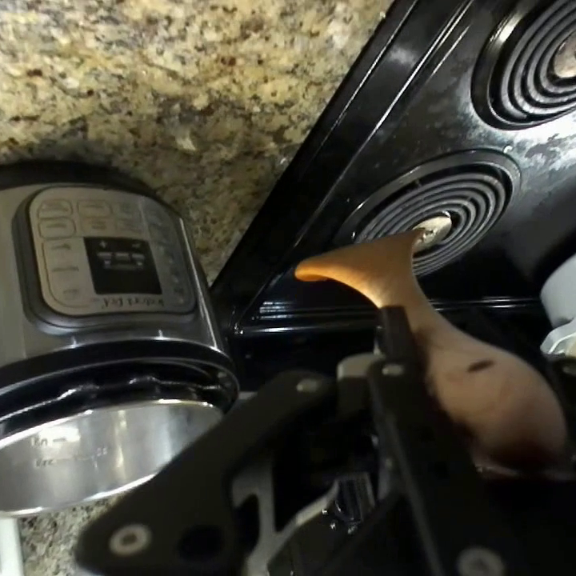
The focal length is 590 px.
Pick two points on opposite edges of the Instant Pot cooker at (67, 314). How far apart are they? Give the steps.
Physical size ≈ 28.5 cm
Edge pixels: (10, 516), (108, 170)
Apparent size = √((108 - 10)² + (516 - 170)²) = 360 px
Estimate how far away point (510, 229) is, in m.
0.738
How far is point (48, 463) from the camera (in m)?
0.503
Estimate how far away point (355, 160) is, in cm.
50.5
